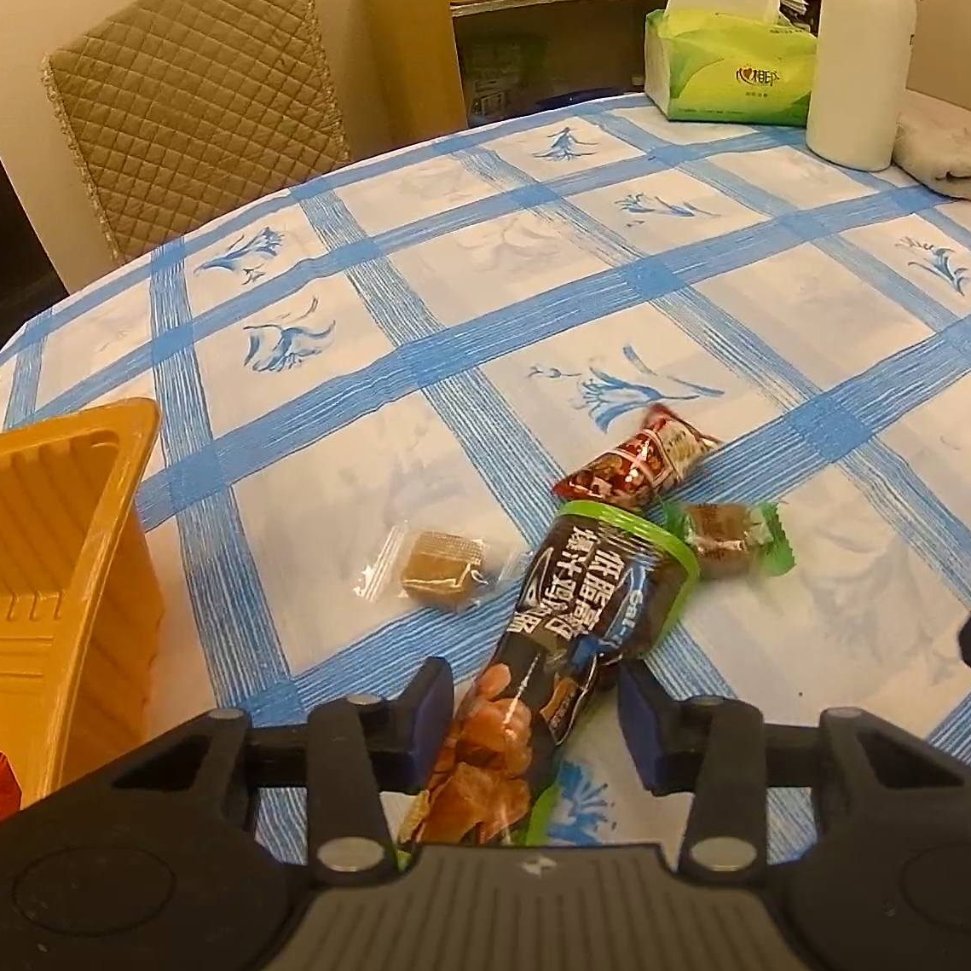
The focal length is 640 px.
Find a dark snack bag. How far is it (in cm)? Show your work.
Location: (665, 448)
Endpoints: (618, 445), (658, 494)
Size in pixels = sqrt((658 - 618)^2 + (494 - 445)^2) = 63 px
True size ≈ 2.0 cm
Distance from the camera = focal length * true size / size in pixels = 640 * 2.0 / 63 = 20.3 cm
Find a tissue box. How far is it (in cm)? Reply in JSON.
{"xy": [708, 64], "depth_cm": 36.6}
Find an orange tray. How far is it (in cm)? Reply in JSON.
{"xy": [16, 595], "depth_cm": 19.8}
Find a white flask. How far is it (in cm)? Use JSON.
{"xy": [864, 49], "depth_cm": 28.9}
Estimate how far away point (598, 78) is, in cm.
110.6
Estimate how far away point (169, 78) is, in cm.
64.3
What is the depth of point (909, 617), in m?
0.172
